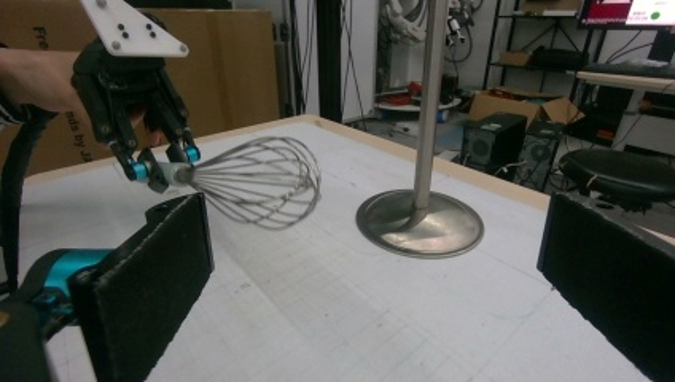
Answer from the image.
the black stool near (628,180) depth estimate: 96.3 cm.
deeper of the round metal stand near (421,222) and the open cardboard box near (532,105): The open cardboard box.
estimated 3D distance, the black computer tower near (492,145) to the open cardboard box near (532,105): 98.4 cm.
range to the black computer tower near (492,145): 167.8 cm.
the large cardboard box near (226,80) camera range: 197.4 cm.
